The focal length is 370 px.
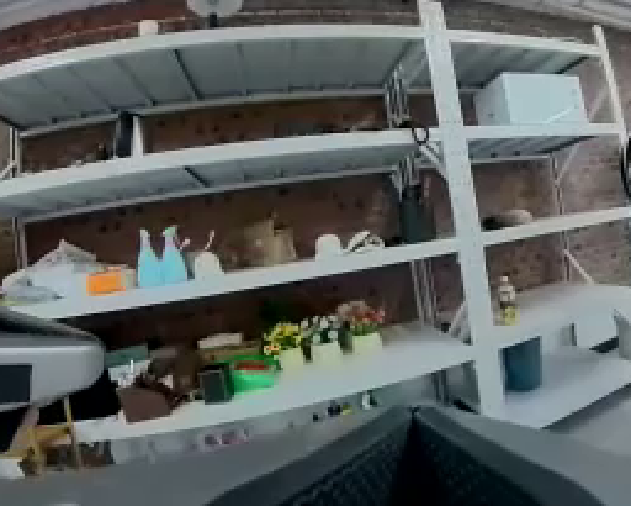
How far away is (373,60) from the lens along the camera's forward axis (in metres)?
1.52

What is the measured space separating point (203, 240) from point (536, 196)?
6.220 feet

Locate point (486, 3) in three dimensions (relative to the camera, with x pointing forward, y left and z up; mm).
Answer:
(1986, -1046, 1670)

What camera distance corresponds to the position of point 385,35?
1.25 m

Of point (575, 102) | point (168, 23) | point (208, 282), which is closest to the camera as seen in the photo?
point (208, 282)

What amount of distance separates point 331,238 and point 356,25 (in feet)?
2.58

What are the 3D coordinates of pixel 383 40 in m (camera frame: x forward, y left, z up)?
(1.327, -0.233, 0.835)

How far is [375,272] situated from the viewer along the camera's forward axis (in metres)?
1.90

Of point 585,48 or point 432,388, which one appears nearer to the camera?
point 585,48

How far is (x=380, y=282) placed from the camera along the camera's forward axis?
1903mm

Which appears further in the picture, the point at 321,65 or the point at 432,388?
the point at 432,388

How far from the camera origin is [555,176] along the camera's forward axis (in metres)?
1.94

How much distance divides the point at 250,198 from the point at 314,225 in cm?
34.0

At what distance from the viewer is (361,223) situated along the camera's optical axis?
1915 mm

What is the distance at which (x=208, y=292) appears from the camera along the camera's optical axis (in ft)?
3.96

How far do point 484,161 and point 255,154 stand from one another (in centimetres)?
138.0

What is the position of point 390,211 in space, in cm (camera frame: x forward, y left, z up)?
(192.8, -39.0, 22.2)

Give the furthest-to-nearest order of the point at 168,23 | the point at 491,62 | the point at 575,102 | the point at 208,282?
1. the point at 168,23
2. the point at 491,62
3. the point at 575,102
4. the point at 208,282

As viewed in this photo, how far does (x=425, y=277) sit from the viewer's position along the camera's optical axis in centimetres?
185.8

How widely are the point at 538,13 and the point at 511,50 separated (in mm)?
1205

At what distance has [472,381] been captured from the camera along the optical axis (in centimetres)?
163.1

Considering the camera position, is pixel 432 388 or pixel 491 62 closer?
pixel 491 62

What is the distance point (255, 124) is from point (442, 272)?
125.7cm
